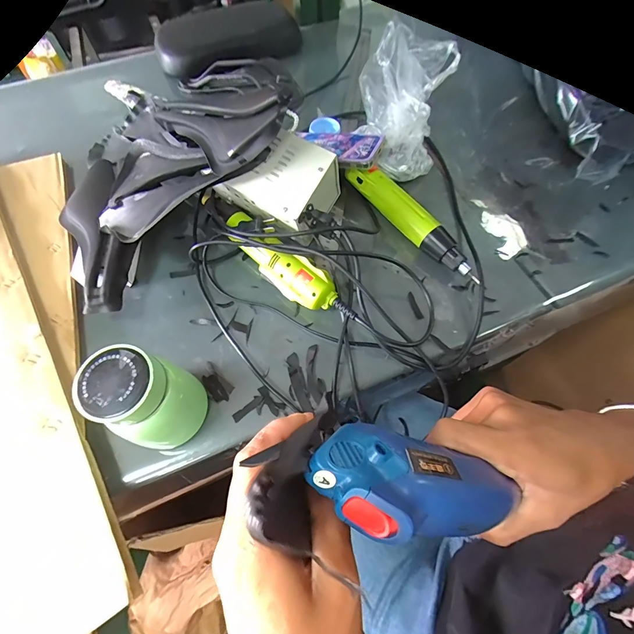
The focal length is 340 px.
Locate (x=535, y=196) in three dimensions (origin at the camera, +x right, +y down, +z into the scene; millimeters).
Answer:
(388, -213, 605)

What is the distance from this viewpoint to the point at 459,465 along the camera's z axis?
6.96 inches

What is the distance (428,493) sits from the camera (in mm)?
159

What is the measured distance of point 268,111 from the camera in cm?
35.8

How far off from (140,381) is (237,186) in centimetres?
25.2

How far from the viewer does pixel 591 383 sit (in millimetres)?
733

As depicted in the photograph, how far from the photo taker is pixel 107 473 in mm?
343

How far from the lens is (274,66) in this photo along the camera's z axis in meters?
0.626

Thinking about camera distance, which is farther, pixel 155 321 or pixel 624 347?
pixel 624 347

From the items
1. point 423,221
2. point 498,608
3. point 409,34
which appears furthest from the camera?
point 409,34

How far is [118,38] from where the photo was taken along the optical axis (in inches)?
70.98

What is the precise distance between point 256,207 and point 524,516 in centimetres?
39.8

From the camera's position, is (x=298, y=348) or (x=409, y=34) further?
(x=409, y=34)

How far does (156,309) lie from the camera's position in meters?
0.437

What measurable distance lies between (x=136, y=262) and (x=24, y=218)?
0.187 meters

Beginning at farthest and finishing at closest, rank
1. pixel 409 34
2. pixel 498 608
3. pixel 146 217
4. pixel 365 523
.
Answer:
1. pixel 409 34
2. pixel 146 217
3. pixel 498 608
4. pixel 365 523

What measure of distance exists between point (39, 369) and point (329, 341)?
32.5 cm

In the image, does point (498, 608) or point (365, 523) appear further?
point (498, 608)

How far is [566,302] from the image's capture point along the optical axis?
455 mm

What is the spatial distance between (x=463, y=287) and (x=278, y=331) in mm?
245

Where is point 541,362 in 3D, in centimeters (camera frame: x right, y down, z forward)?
(48.3, 9.8, 73.6)

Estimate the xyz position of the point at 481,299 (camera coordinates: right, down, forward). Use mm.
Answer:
(200, -22, 415)

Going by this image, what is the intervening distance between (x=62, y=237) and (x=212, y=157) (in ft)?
0.821
